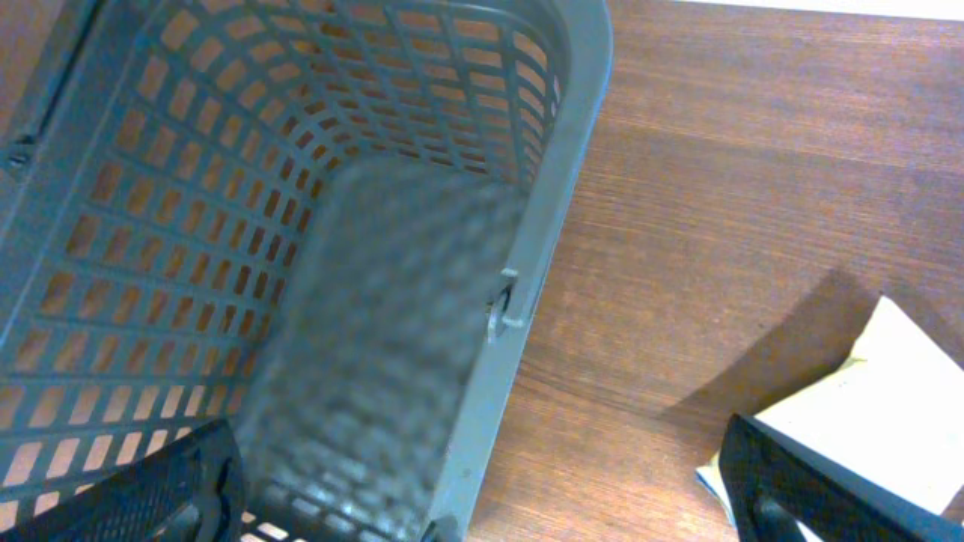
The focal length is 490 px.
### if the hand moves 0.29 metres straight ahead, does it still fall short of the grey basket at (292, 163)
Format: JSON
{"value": true}

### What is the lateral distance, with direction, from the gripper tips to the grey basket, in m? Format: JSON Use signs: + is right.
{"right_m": -0.178}

